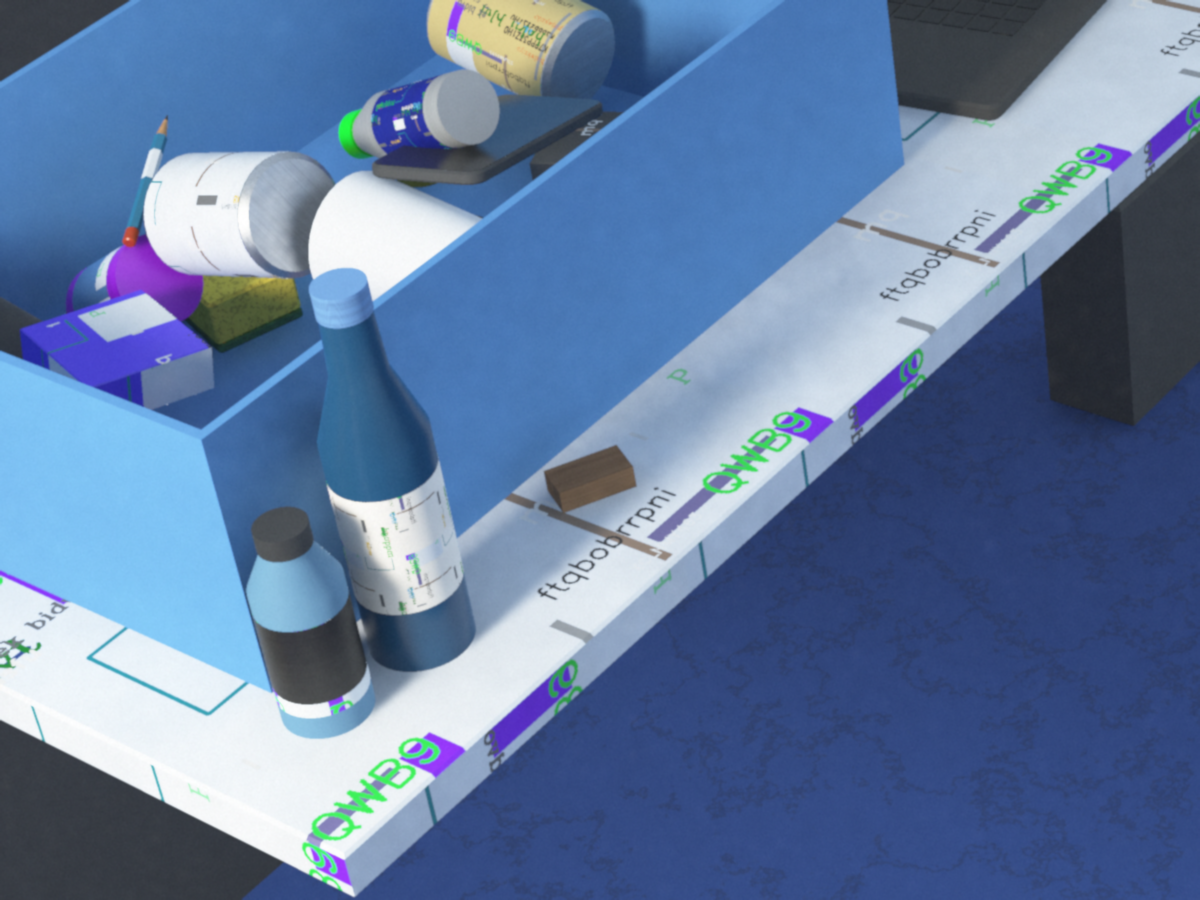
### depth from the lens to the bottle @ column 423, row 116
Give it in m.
~1.82 metres

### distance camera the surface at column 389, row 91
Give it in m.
~1.86 metres

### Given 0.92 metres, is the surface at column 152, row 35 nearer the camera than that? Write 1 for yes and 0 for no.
0

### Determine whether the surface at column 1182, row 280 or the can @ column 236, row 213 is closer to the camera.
The can @ column 236, row 213

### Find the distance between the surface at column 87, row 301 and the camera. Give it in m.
~1.91 metres

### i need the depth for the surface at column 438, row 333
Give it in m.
~1.70 metres

